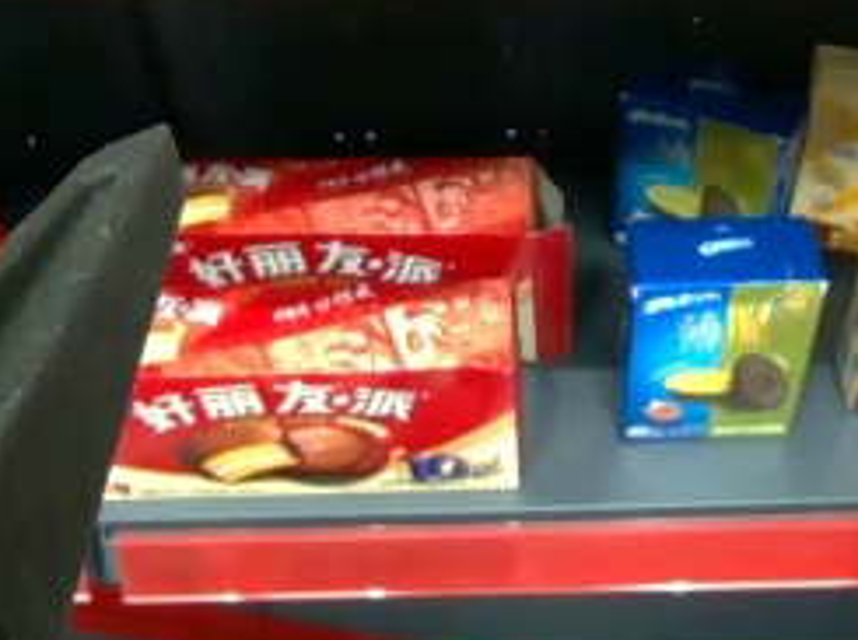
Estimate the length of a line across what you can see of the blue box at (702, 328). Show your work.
True size ≈ 9.7 cm
Edge pixels: (632, 328), (817, 328)
Size in the image = 817 − 632 = 185 px
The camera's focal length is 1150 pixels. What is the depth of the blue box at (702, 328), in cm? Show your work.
Depth = focal length × true size / size in the image = 1150 × 9.7 / 185 = 60.3 cm
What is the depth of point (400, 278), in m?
0.622
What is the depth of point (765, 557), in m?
0.652
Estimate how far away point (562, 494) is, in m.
0.638
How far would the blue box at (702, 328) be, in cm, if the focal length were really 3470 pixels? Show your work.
Depth = focal length × true size / size in the image = 3470 × 9.7 / 185 = 181.9 cm
